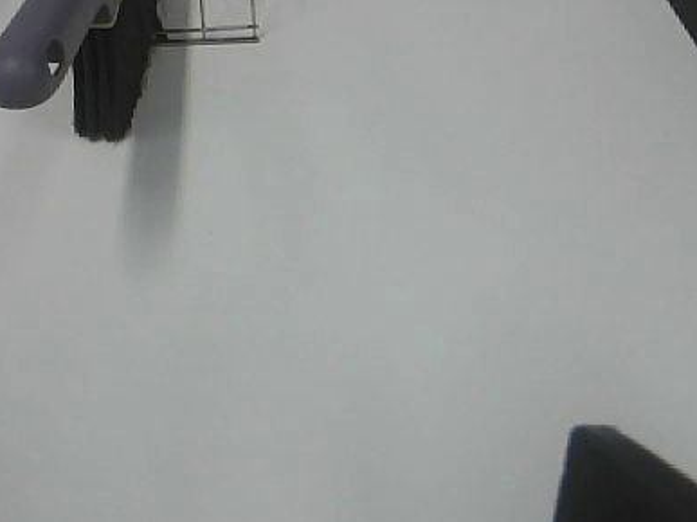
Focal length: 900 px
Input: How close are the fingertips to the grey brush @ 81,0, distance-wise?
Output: approx. 37.7cm
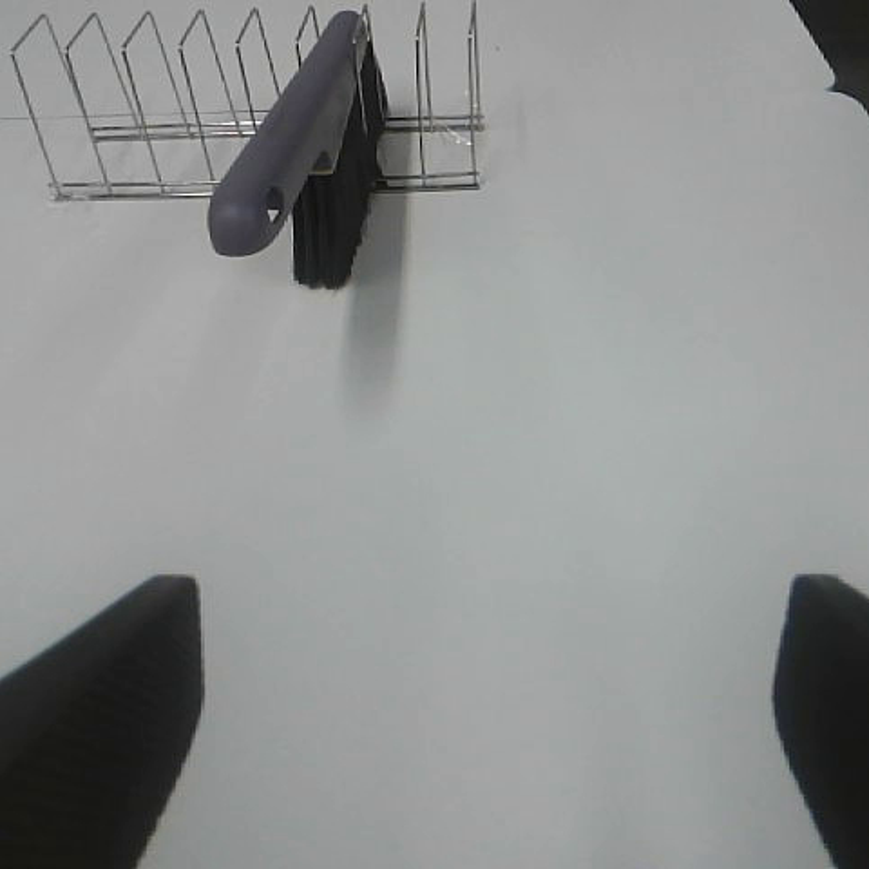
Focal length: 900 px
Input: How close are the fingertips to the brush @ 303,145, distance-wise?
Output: approx. 38.1cm
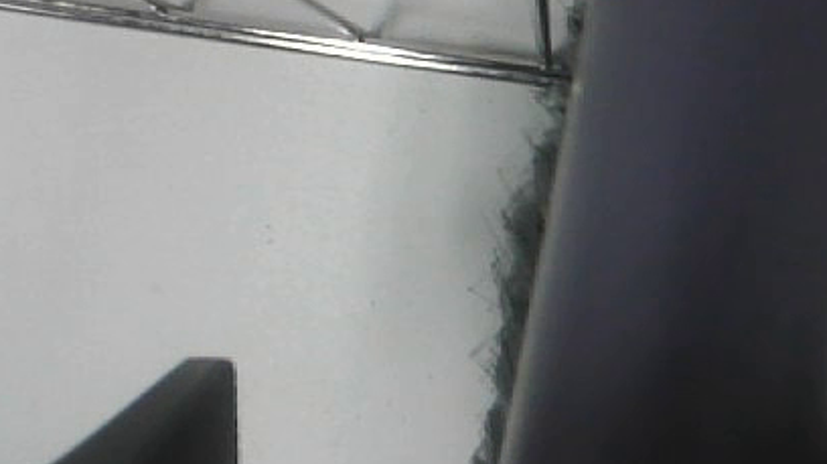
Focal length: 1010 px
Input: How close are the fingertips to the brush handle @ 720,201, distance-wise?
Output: approx. 4.2cm
